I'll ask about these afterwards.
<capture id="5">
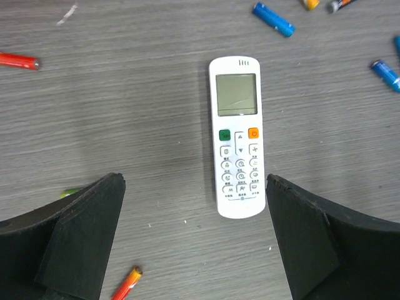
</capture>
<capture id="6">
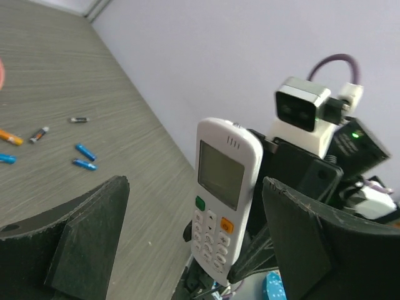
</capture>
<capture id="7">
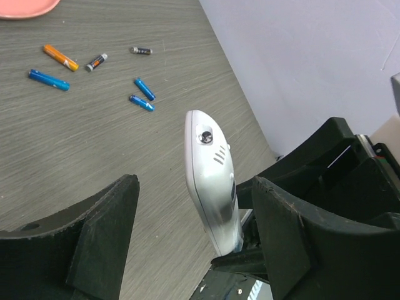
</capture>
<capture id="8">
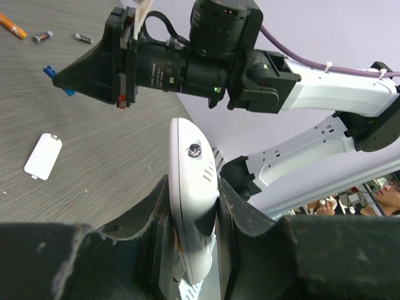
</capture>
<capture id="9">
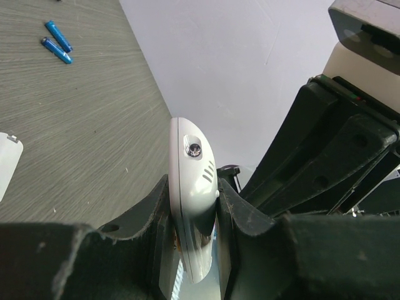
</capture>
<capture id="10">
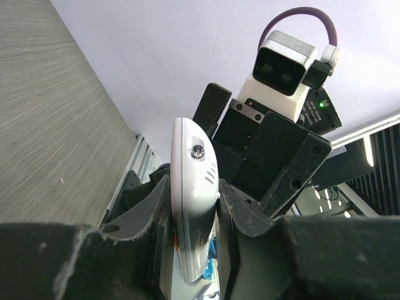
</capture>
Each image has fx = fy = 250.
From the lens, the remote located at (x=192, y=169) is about 94 mm away.
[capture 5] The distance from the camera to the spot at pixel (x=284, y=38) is 235 mm.
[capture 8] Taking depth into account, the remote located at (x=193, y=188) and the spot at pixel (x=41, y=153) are 281 mm apart.
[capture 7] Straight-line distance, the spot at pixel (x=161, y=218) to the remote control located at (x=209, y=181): 280 mm.
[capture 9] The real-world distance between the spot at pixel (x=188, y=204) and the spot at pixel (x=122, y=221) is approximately 26 mm.
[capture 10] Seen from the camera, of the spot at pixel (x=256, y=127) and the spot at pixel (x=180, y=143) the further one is the spot at pixel (x=256, y=127).
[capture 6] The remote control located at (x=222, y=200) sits 164 mm from the camera.
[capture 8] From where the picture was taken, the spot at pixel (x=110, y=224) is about 77 mm away.
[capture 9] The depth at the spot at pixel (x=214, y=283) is 573 mm.
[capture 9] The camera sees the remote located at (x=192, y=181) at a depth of 95 mm.
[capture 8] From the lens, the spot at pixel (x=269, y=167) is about 483 mm away.
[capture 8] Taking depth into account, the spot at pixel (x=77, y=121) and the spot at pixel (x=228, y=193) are 334 mm apart.
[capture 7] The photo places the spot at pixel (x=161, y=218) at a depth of 364 mm.
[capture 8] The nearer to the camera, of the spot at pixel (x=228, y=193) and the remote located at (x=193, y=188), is the remote located at (x=193, y=188).
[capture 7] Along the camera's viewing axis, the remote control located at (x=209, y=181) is 105 mm out.
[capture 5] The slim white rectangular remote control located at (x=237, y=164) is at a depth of 217 mm.
